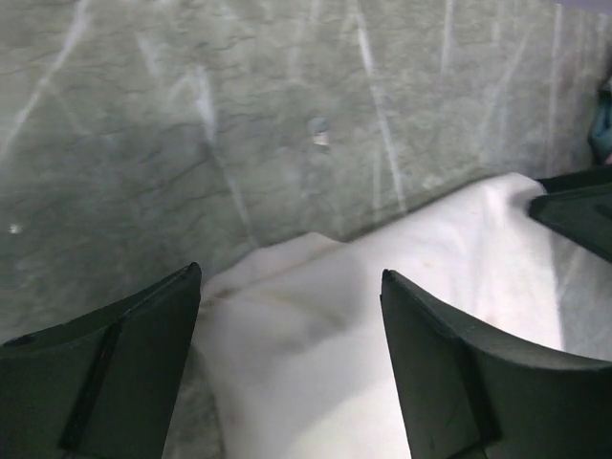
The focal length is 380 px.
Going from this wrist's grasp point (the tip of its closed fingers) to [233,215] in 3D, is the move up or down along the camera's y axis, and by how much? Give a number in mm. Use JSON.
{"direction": "up", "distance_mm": 25}

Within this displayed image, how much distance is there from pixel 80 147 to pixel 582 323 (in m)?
0.448

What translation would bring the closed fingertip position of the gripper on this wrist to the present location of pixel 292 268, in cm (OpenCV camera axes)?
(0.0, -0.1, 2.4)

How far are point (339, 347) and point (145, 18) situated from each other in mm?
158

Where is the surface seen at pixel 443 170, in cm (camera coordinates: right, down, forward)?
(9.0, -4.0, 24.3)

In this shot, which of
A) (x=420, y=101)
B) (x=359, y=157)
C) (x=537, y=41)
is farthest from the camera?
(x=537, y=41)

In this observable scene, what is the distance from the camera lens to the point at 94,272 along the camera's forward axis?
138 millimetres

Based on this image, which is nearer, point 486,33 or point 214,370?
point 214,370

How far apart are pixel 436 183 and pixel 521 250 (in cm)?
8.0

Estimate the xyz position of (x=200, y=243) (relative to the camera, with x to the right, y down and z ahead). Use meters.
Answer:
(-0.044, 0.005, 0.160)

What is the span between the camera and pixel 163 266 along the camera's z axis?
152mm

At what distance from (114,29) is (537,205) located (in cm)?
24.0

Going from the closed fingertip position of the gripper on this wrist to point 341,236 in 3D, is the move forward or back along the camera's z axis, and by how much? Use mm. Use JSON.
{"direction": "forward", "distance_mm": 51}

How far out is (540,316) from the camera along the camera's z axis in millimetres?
262

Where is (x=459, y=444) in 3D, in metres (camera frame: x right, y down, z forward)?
(0.031, 0.043, 0.075)

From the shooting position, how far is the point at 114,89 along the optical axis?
13.9 cm

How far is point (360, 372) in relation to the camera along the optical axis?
17.8cm

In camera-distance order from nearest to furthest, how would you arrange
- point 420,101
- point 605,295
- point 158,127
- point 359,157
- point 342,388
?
point 158,127 → point 342,388 → point 359,157 → point 420,101 → point 605,295

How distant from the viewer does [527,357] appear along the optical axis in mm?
65

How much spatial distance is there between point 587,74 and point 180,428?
0.443 meters

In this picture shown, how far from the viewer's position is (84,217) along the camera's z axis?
0.136 m

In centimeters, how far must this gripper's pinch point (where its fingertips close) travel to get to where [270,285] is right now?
1.8

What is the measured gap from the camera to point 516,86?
0.287 metres

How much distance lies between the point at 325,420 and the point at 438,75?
21.2 cm

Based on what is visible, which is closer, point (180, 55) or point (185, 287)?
point (185, 287)

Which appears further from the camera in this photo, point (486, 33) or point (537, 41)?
point (537, 41)

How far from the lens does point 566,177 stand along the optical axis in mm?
276
